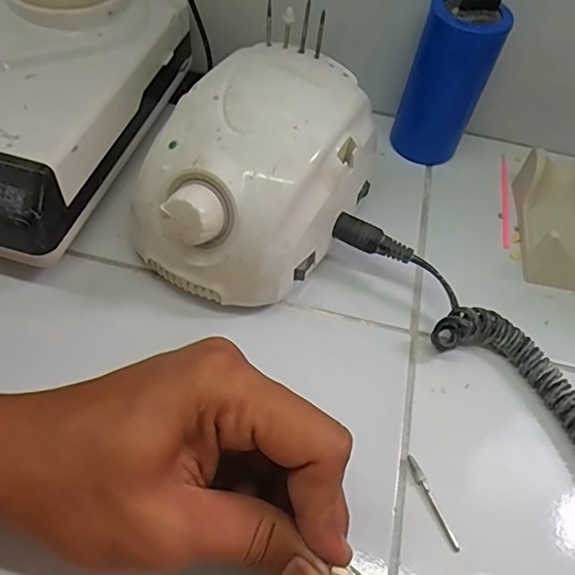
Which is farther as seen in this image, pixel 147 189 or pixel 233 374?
pixel 147 189

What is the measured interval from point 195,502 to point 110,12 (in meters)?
0.278

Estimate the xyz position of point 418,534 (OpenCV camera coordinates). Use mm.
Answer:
(59, 111, 239)

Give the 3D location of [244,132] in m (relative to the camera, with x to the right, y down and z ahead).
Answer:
(-0.022, -0.078, 0.267)

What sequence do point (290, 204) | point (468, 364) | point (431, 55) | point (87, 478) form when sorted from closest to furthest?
1. point (87, 478)
2. point (290, 204)
3. point (468, 364)
4. point (431, 55)

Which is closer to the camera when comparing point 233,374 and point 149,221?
point 233,374

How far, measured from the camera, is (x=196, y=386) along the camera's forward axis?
18.4 centimetres

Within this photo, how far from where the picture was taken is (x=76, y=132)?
10.65 inches

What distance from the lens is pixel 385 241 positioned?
297mm

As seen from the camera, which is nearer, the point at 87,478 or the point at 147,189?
the point at 87,478

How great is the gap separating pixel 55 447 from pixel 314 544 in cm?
9.7

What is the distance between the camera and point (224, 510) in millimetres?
193

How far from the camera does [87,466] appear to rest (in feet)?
0.570

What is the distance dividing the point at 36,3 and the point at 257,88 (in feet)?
0.444

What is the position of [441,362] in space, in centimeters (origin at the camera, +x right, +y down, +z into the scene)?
(8.5, 4.1, 29.2)

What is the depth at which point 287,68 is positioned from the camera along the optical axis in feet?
0.963

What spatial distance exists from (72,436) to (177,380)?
0.039 meters

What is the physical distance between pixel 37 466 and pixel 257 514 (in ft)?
0.260

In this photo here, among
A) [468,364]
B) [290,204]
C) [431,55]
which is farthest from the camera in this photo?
[431,55]

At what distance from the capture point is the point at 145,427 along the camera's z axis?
0.588ft

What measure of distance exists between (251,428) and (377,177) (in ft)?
0.759

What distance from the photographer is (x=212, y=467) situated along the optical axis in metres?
0.195

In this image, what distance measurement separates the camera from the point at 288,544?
7.81 inches
